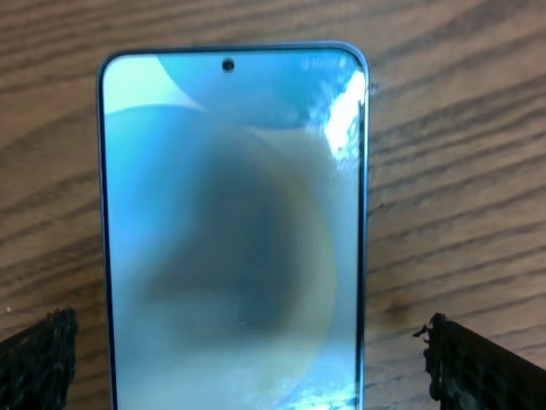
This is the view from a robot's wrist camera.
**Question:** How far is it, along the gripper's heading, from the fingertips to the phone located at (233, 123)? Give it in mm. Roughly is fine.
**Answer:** Around 31 mm

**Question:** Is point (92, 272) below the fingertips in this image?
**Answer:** No

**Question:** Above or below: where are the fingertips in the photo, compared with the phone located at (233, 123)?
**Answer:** Below

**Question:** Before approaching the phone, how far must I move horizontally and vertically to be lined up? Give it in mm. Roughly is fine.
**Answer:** 5 mm left / 48 mm up

